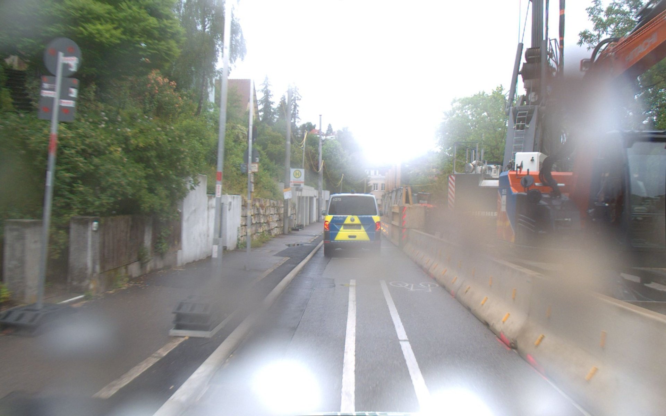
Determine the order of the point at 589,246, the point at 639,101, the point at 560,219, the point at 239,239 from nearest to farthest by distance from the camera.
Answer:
1. the point at 560,219
2. the point at 589,246
3. the point at 239,239
4. the point at 639,101

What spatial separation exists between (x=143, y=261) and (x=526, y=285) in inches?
258

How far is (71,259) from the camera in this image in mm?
7965

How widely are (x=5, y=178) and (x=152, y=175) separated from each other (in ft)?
8.61

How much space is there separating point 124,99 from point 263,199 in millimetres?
6926

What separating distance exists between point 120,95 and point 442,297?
13118 millimetres

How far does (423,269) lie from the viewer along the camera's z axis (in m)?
13.6

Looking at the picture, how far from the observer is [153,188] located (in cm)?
994

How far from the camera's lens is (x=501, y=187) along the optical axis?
978cm

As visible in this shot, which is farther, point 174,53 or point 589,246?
point 174,53

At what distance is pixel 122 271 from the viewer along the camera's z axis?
8785mm

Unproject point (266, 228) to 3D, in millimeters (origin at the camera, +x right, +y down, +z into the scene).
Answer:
(-3059, 981, 23994)

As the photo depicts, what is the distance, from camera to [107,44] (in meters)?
8.99

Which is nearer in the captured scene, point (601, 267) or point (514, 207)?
point (601, 267)

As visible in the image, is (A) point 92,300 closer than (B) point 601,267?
Yes

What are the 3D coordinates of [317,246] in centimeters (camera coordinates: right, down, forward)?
(-76, 144, 2029)

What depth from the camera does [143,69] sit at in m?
11.1

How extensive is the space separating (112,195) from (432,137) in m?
42.3

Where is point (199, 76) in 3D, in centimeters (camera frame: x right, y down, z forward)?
(-766, -675, 3097)

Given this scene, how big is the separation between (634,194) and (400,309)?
4.05m

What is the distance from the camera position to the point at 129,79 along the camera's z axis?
10443 mm

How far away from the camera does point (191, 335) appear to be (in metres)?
6.17

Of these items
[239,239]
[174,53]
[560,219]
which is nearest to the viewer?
[560,219]
